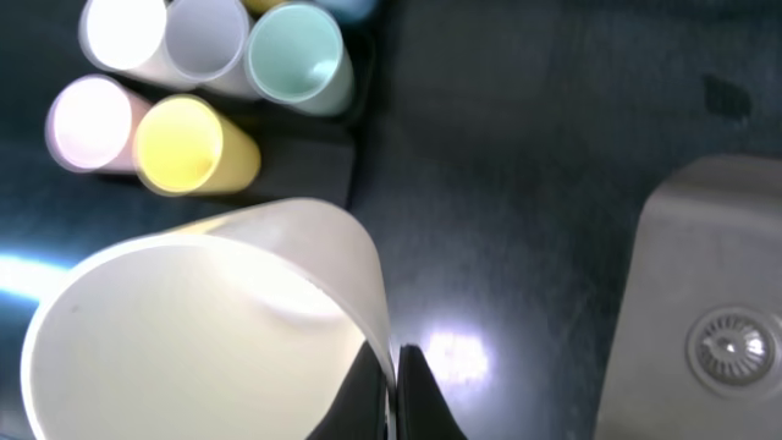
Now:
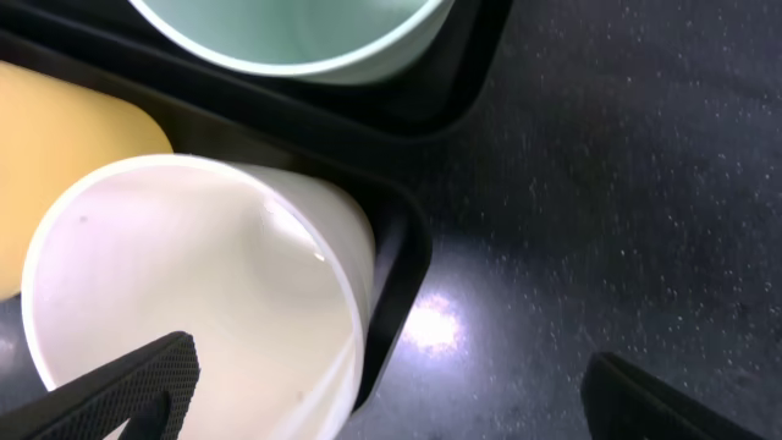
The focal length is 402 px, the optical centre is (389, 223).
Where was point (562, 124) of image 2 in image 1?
[405, 118]
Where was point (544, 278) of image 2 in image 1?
[412, 186]
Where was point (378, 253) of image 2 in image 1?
[338, 188]
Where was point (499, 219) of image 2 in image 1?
[387, 162]
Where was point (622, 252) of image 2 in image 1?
[443, 168]
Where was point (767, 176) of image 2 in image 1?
[493, 125]
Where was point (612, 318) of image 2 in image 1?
[447, 199]
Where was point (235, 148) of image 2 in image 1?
[273, 153]
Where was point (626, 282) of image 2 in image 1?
[448, 181]
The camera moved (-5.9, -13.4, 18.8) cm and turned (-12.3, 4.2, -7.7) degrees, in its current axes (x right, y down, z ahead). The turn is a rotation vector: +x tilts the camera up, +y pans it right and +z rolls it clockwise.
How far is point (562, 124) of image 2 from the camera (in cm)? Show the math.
In image 1: (405, 118)
Lens distortion: small
Without the rotation = (405, 118) rotated by (12.3, -4.2, 7.7) degrees = (397, 21)
Disparity in x = 397 - 562 = -165 px
Pixels from centre = 397 - 389 = 8 px
Depth = (focal length * move right - pixels from centre * move ahead) / disparity = (402 * (-5.9) - 8 * 18.8) / (-165) = (-2371.8 - 150.4) / (-165) = -2522.2 / (-165) = 15.3 cm
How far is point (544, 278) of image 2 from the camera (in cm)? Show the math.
In image 1: (412, 186)
Lens distortion: small
Without the rotation = (412, 186) rotated by (12.3, -4.2, 7.7) degrees = (394, 98)
Disparity in y = 98 - 278 = -180 px
Pixels from centre = 98 - 223 = -125 px
Depth = (focal length * move down - pixels from centre * move ahead) / disparity = (402 * (-13.4) - (-125) * 18.8) / (-180) = (-5386.8 - (-2350)) / (-180) = -3036.8 / (-180) = 16.9 cm
